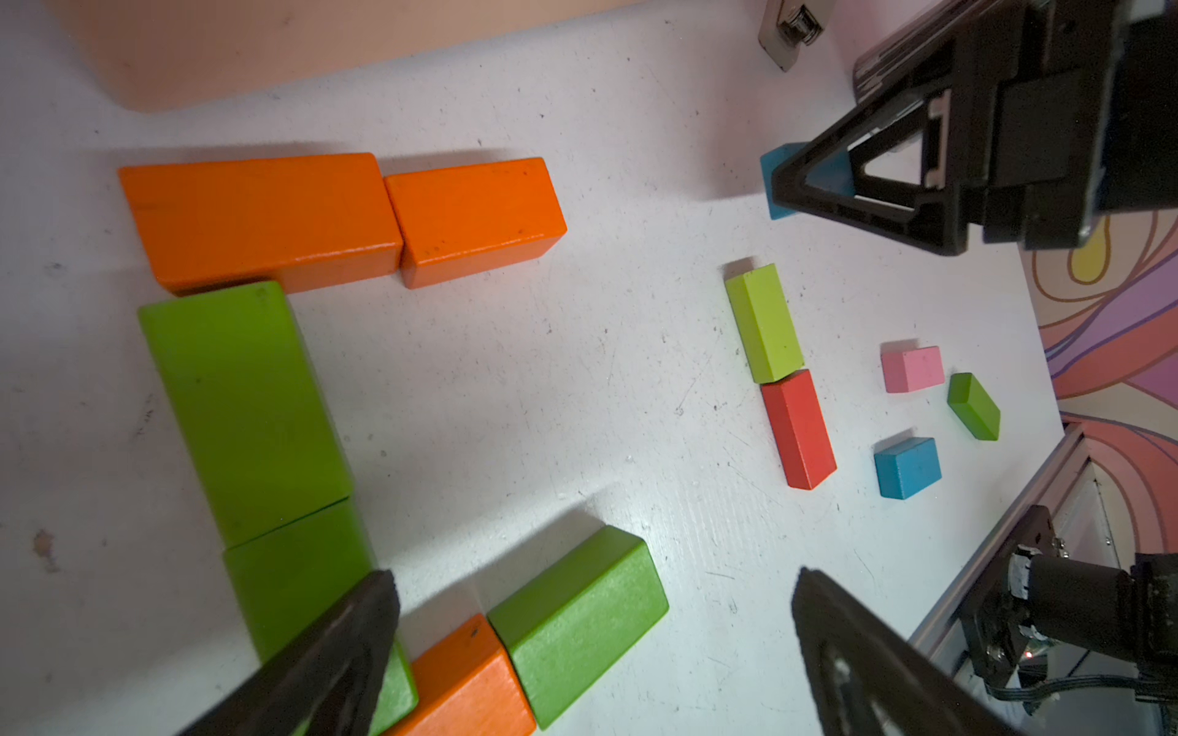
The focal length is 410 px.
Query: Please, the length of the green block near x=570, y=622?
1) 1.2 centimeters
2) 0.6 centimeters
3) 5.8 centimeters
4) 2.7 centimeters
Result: 3)
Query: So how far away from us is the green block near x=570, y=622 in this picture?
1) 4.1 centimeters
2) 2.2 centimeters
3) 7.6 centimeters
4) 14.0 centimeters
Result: 4)
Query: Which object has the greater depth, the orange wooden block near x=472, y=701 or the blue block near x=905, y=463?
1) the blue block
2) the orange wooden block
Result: 1)
